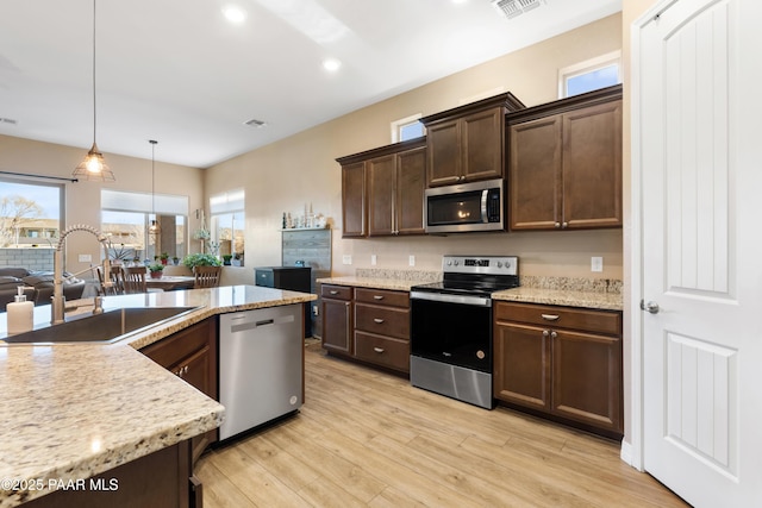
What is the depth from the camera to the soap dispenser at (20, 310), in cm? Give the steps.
Opposite edges: (20, 286), (20, 333)
Actual span across the view ≈ 18.2 cm
Apparent span = 333 − 286 = 47 px
Focal length ≈ 350 px
Distance from the camera = focal length × actual span ÷ apparent span = 350 × 18.2 ÷ 47 = 135.5 cm
